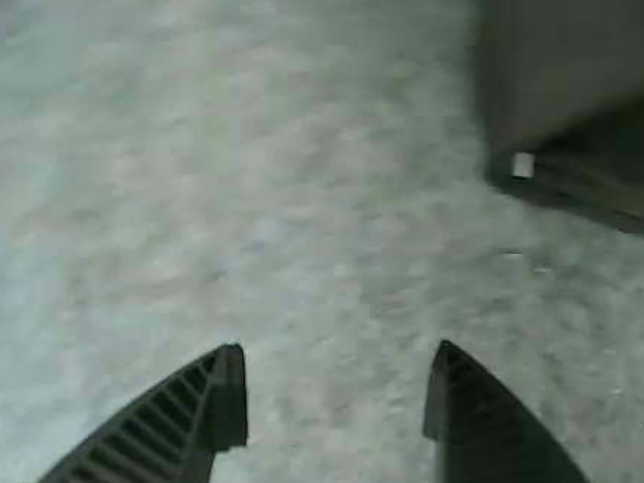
What is the depth value of the spot at pixel (368, 454) (centimeters)?
23.7

Of the two, the spot at pixel (266, 420) and the spot at pixel (12, 21), which one is farther back?
spot at pixel (266, 420)

How far is the spot at pixel (279, 168) from where the picture was taken (centimeters)?
20.9

Camera-to-spot at pixel (245, 71) range (centimeters)?
20.1

From where this photo was taken, how far away is the spot at pixel (162, 375) (centimeters)?
22.5

From the camera, how far is the spot at pixel (339, 163) (centimeters)?
21.0

